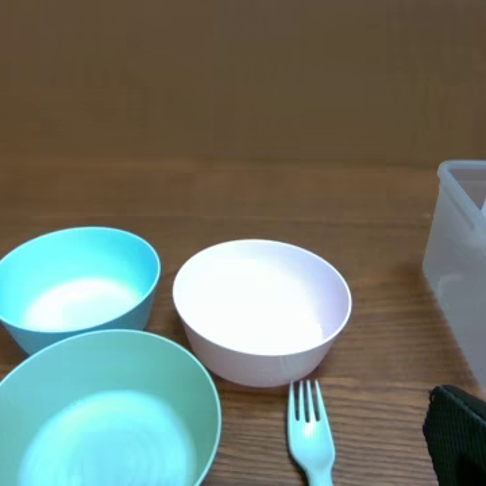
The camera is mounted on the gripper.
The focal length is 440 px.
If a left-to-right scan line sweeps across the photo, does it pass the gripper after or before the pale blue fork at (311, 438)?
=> before
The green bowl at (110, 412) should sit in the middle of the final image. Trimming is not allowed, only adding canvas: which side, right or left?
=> left
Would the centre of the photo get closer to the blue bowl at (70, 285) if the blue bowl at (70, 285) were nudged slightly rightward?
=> yes
